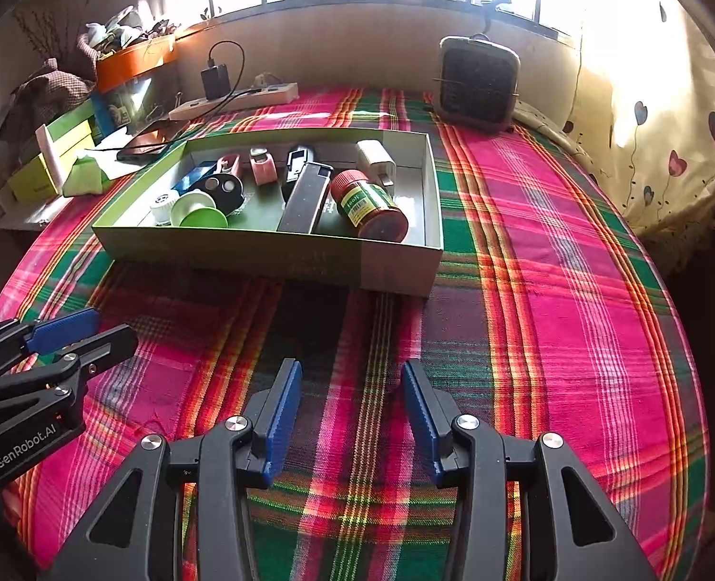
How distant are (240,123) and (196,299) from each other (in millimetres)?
311

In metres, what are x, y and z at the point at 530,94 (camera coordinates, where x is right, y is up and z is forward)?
(0.355, 0.398, 0.420)

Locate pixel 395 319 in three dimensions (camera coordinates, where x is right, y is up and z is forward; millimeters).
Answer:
(19, -14, 148)

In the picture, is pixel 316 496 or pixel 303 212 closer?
pixel 316 496

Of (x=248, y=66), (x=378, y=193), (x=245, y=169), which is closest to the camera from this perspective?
(x=378, y=193)

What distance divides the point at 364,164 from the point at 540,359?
0.17 metres

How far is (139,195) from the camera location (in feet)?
0.64

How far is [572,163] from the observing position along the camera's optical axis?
0.31m

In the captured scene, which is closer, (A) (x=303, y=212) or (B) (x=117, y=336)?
(B) (x=117, y=336)

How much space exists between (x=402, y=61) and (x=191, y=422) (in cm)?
62.9

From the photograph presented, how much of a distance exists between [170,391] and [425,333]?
132 millimetres

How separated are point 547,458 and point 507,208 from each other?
207mm

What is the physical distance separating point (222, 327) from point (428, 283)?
0.360 ft

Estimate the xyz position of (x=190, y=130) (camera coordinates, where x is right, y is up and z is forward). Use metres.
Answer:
(-0.271, 0.263, 0.371)

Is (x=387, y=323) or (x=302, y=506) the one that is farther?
(x=387, y=323)

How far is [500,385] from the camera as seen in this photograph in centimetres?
12.2

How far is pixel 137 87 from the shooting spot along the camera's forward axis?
15.35 inches

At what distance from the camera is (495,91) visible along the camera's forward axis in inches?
11.43

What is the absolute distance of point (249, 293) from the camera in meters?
0.16

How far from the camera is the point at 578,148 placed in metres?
0.35

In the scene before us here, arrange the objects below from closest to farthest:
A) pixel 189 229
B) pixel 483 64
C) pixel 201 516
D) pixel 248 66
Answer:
pixel 201 516
pixel 189 229
pixel 483 64
pixel 248 66

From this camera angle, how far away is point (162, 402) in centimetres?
11.4

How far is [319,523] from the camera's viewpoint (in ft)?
0.28
